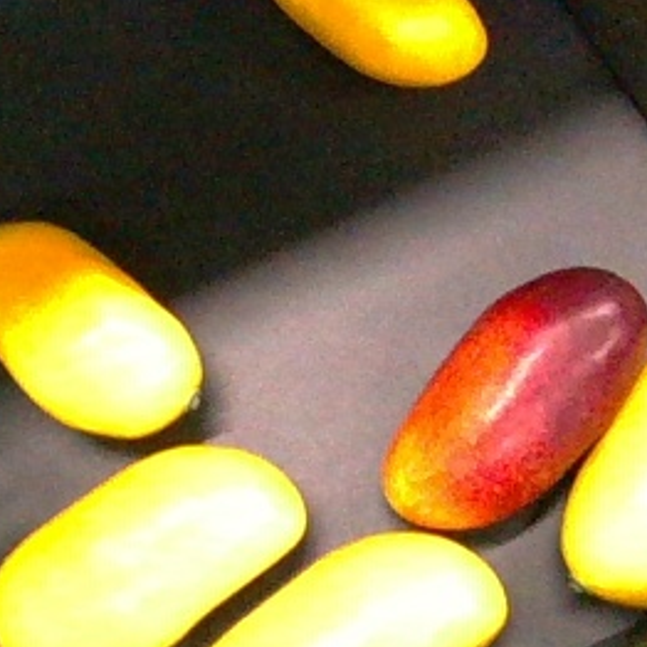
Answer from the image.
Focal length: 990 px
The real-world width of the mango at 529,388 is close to six centimetres.
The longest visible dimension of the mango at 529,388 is twelve centimetres.
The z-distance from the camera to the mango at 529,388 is thirty-five centimetres.
